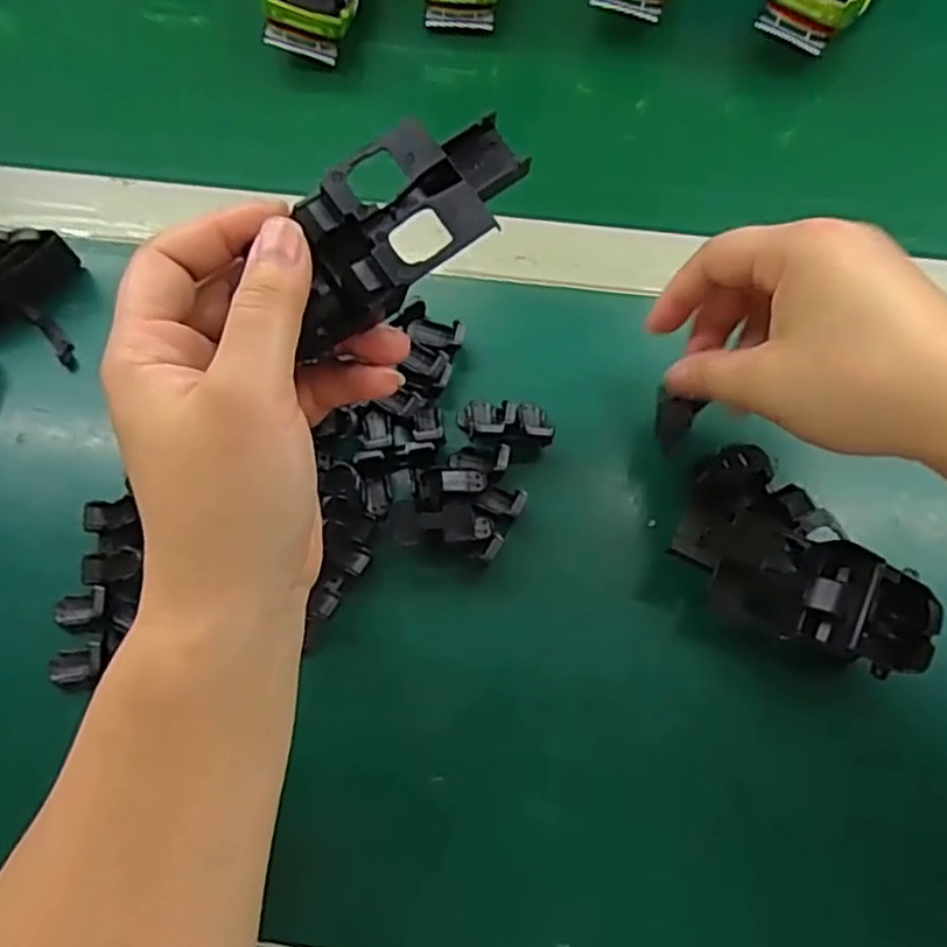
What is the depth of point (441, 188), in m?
0.22
